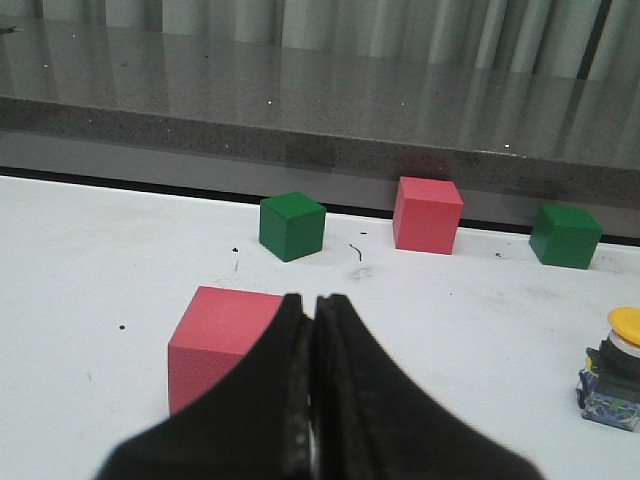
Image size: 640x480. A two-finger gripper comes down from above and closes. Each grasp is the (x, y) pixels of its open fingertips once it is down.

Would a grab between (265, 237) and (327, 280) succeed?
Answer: No

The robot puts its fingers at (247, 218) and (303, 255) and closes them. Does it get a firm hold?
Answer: Yes

